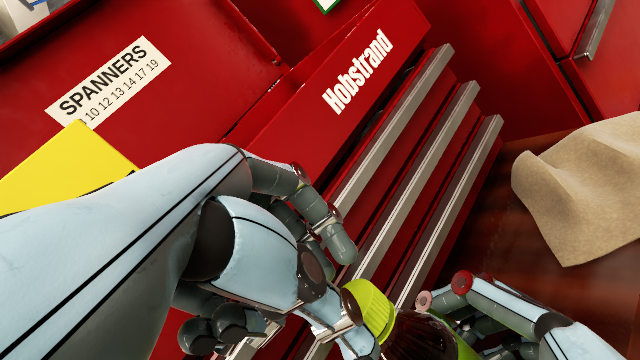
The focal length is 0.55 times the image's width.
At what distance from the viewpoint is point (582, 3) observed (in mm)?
495

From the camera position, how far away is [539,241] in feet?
1.07

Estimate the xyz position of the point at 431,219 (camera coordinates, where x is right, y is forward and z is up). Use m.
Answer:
(0.110, 0.356, -0.039)

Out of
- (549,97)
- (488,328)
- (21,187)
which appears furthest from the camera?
(549,97)

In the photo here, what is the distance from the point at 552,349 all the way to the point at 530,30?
416mm

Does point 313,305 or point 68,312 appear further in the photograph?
point 313,305

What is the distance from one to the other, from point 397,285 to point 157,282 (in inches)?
11.05

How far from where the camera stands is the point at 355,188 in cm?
29.5

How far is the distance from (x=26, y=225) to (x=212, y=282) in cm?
5.4

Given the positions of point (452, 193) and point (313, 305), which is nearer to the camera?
point (313, 305)

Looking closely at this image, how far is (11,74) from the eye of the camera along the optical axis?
425 millimetres

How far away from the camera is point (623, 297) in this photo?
24.8cm

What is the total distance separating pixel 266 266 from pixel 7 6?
7290 mm

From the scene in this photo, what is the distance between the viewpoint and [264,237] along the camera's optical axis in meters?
0.11

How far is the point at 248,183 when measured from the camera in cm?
13.8

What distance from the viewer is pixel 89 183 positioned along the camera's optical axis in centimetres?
22.8

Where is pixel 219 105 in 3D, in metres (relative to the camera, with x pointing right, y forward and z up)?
(-0.152, 0.548, 0.113)

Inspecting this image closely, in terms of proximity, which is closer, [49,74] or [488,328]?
[488,328]

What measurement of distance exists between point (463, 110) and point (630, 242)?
0.18m

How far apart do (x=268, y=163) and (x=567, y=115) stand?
501mm

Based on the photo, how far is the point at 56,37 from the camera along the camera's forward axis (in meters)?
0.45

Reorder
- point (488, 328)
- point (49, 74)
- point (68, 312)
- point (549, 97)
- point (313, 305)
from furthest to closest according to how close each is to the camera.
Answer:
point (549, 97) > point (49, 74) > point (488, 328) > point (313, 305) > point (68, 312)

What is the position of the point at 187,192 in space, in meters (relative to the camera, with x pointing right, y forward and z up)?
(-0.037, 0.100, -0.003)
